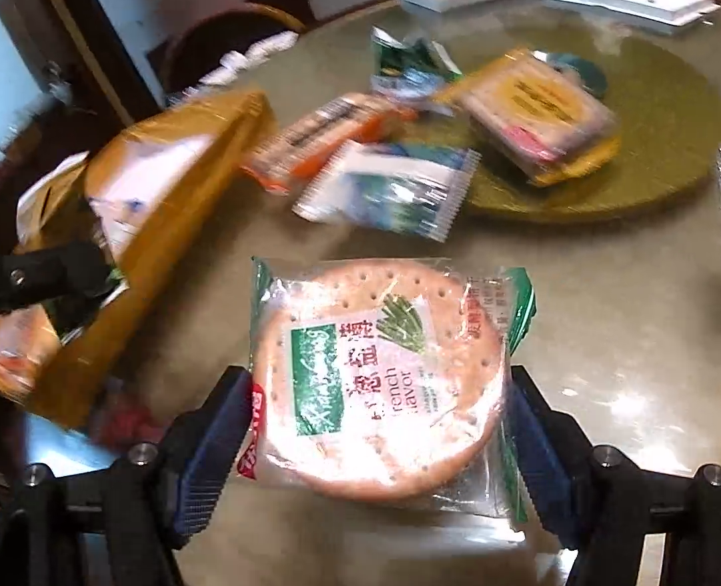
what's the real distance the spot at 351,187 to the spot at 515,90
In metres, please.
=> 0.114 m
Which one's nearer, the spot at 47,77 or the spot at 515,90?
=> The spot at 515,90
What distance is there between the spot at 93,427 and the spot at 553,122, in metres?
=> 0.315 m
Say which is nearer to the lens: the spot at 553,122 or the spot at 601,357.
=> The spot at 601,357
What's the camera's distance to the spot at 351,187, in metres?
=> 0.221 m
Depth reading at the spot at 434,223, in metres?
=> 0.196 m
Can you measure the spot at 601,357 to the spot at 434,223, in metres?
=> 0.103 m
Camera distance of the spot at 93,427, in metres?
=> 0.197 m
